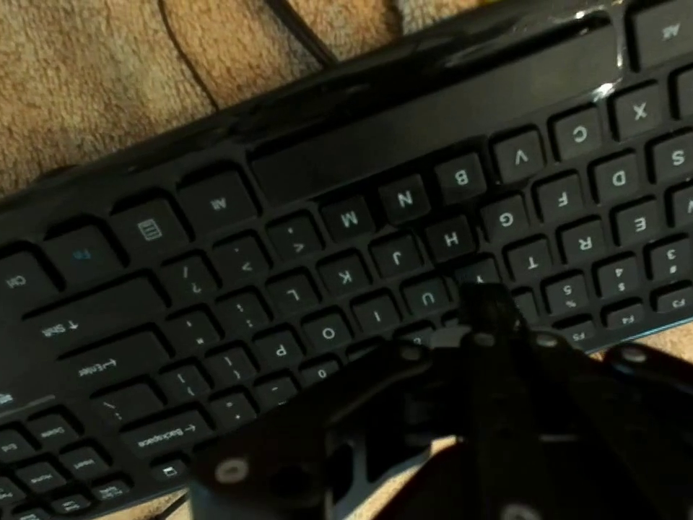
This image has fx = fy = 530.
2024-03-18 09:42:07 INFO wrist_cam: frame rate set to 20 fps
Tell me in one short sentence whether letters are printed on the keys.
Yes, many of the keys have letters printed on them.

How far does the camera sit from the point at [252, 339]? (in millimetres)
196

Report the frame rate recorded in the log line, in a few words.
20 fps

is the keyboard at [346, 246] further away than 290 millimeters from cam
No.

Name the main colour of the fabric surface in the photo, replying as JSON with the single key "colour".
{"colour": "tan"}

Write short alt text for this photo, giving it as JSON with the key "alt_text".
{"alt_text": "An upside-down computer keyboard on a towel-like cloth, with a dark gripper reaching in from the bottom."}

